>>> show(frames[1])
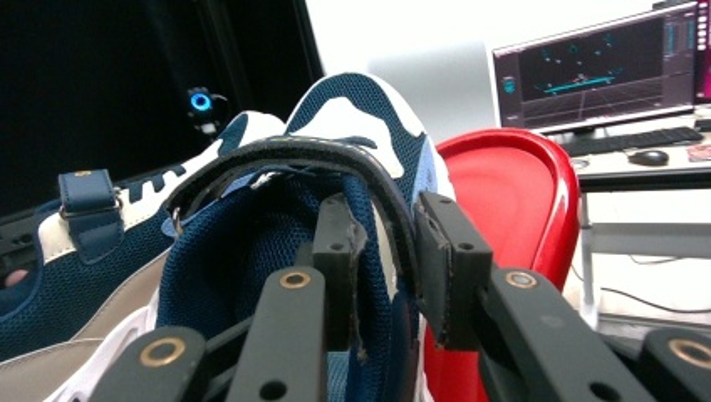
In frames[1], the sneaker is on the left.
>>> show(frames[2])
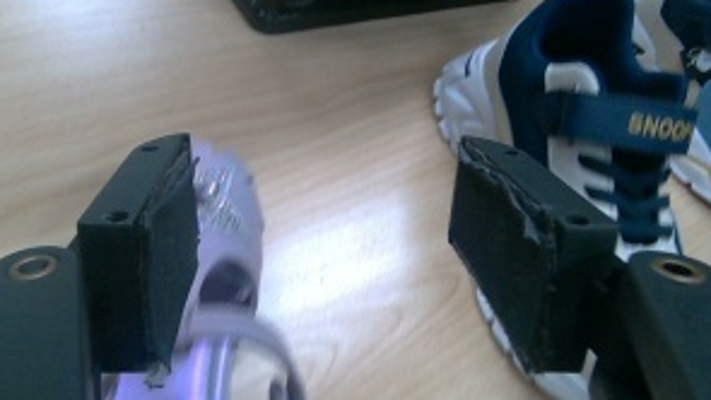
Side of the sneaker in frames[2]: right.
